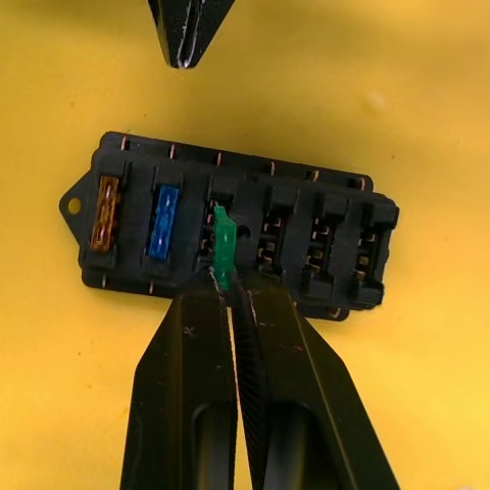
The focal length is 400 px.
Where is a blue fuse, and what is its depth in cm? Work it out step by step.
Pixel: (161, 221)
Opposite edges: (156, 258), (170, 185)
Span in pixels = sqrt((170 - 156)^2 + (258 - 185)^2) = 74 px
Actual span: about 2.1 cm
Distance = focal length * actual span / span in pixels = 400 * 2.1 / 74 = 11.4 cm
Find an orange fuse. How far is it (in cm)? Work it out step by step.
Pixel: (106, 212)
Opposite edges: (99, 251), (111, 176)
Span in pixels = sqrt((111 - 99)^2 + (251 - 176)^2) = 76 px
Actual span: about 2.1 cm
Distance = focal length * actual span / span in pixels = 400 * 2.1 / 76 = 11.1 cm
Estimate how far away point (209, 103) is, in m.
0.14
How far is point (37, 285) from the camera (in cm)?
13.7
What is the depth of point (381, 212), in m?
0.12
